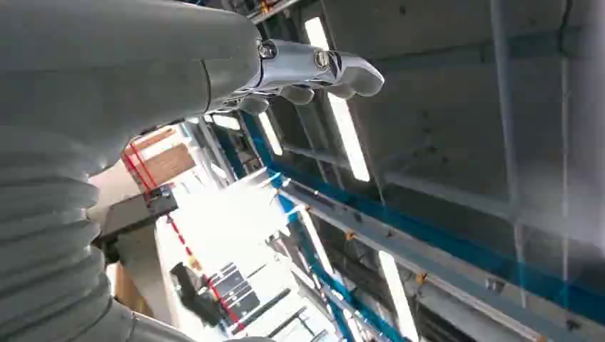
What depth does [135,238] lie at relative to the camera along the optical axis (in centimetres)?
115.5

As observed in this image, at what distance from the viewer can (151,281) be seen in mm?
1056
